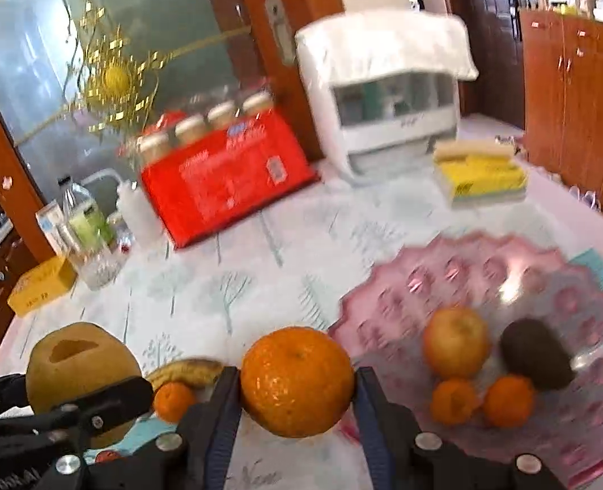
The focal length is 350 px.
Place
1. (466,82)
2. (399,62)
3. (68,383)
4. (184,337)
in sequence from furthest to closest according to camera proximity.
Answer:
(466,82), (399,62), (184,337), (68,383)

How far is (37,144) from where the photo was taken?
60.2 centimetres

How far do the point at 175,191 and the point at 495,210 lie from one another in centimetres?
50.8

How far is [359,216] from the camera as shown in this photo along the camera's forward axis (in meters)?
0.534

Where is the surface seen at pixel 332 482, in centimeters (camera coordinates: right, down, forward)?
(2.7, 19.2, 23.3)

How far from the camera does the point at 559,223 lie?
16.08 inches

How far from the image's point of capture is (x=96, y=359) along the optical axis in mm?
136

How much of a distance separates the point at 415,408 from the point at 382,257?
0.221 m

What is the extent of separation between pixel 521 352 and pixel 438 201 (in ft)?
1.075

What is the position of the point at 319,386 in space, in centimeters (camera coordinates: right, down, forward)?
(0.6, 4.3, 9.9)

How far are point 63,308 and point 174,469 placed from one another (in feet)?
2.138

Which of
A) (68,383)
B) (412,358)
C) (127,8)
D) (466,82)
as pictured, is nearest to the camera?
(68,383)

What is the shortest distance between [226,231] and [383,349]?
38.4 cm

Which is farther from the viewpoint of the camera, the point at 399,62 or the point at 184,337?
the point at 399,62

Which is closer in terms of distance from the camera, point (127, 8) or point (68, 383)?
point (68, 383)

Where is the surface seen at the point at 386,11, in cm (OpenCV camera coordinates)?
(14.6, -41.0, 48.8)

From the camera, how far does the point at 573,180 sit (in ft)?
5.156

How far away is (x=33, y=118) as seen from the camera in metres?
0.571

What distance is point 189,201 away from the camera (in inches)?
21.89

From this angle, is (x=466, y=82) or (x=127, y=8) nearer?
(x=127, y=8)

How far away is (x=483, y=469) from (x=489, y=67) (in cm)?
335.1

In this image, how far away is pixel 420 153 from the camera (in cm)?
60.5

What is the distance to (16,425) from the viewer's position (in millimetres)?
79
